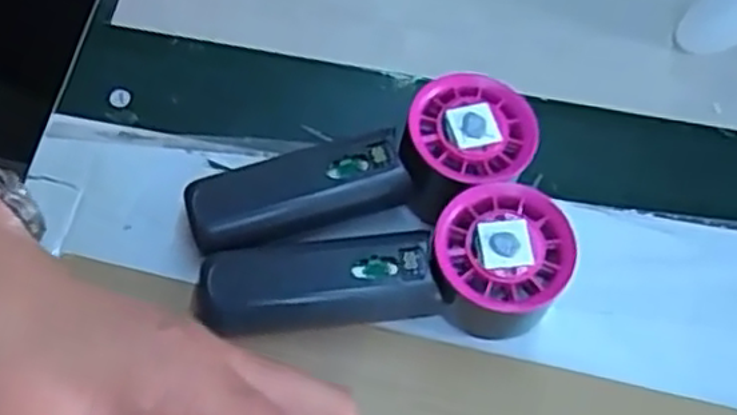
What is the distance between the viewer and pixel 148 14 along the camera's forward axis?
17.57 inches

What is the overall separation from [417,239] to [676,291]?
0.137 m

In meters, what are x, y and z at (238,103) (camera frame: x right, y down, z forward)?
(-0.068, -0.054, 0.428)

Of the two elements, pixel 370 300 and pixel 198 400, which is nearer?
pixel 198 400

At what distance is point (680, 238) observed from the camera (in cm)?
42.7

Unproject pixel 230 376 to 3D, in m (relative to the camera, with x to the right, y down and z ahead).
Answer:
(-0.042, 0.051, 0.248)

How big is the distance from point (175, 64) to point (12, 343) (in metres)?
0.232

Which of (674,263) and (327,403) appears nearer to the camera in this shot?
(327,403)

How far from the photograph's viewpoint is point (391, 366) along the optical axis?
1.219ft

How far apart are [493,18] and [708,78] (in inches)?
4.75

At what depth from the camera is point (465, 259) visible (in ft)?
1.157

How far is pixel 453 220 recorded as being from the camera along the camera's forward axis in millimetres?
360

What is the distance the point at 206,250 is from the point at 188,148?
0.229ft

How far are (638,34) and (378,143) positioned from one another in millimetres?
194

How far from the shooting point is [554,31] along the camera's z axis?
47.9 centimetres

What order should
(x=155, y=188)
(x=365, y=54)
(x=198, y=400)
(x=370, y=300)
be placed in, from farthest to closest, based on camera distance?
1. (x=365, y=54)
2. (x=155, y=188)
3. (x=370, y=300)
4. (x=198, y=400)

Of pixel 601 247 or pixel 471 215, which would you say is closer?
pixel 471 215

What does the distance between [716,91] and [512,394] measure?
216 millimetres

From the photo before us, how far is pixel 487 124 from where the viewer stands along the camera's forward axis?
37.6 centimetres

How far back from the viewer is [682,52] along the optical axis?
0.480 metres

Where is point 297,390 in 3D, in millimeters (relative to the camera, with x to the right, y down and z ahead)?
(-24, 60, 276)

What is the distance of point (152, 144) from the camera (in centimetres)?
41.2

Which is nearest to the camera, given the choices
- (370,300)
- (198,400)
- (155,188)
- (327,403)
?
(198,400)
